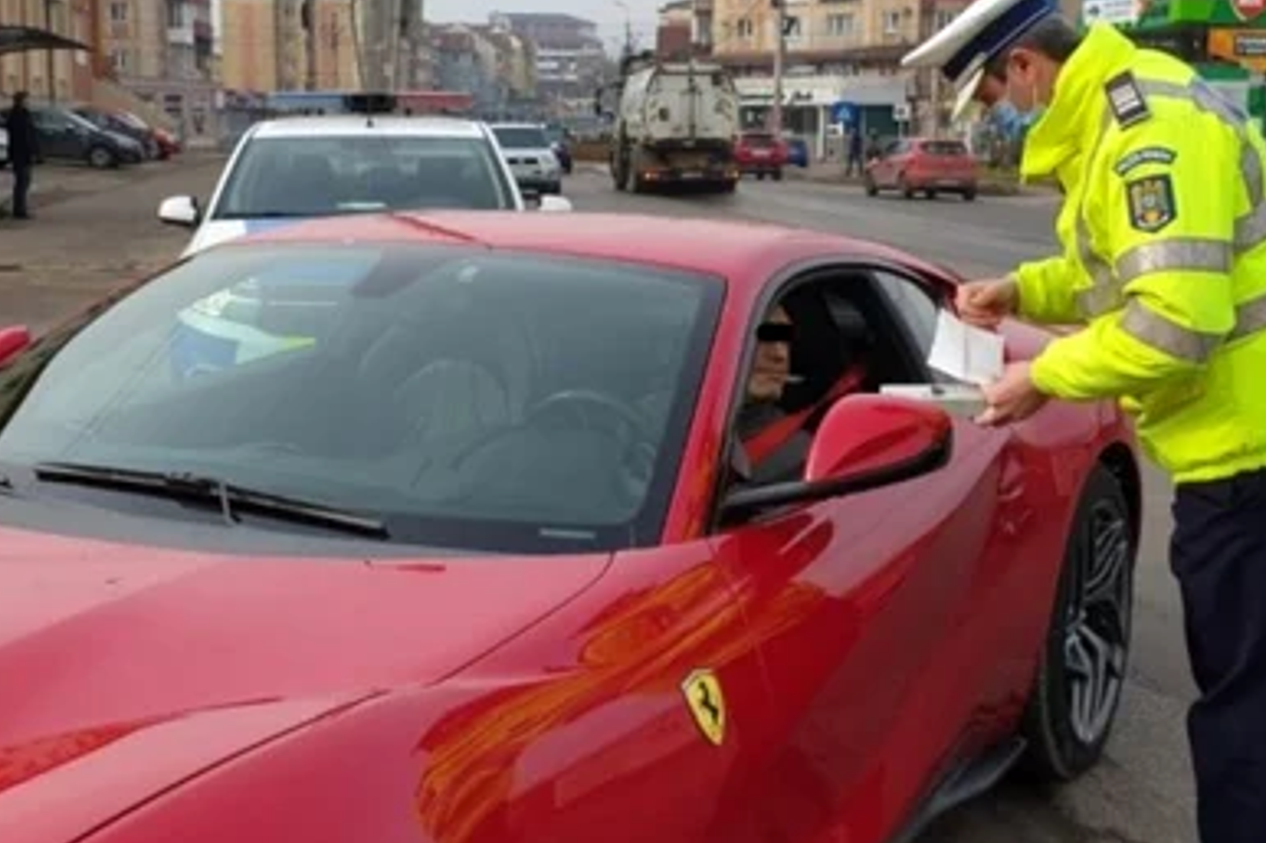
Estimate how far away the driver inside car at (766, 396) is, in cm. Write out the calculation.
Endpoints: (787, 310), (750, 477)
Physical size ≈ 34.9 cm
Size in pixels = √((787 - 750)² + (477 - 310)²) = 171 px
Focal length ≈ 1810 px
Distance from the camera = focal length · physical size / size in pixels = 1810 · 34.9 / 171 = 369.4 cm
